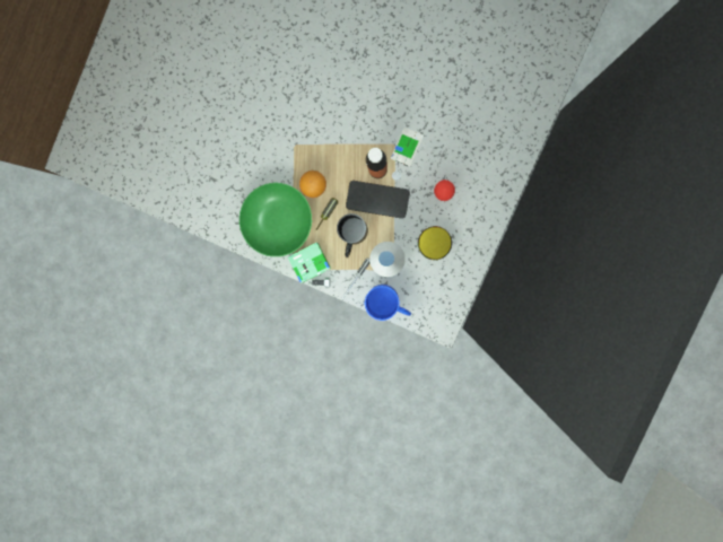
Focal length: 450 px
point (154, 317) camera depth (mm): 2154
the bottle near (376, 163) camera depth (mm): 1022
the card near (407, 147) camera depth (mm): 1151
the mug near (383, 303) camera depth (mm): 1162
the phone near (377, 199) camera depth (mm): 1152
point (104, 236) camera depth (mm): 2164
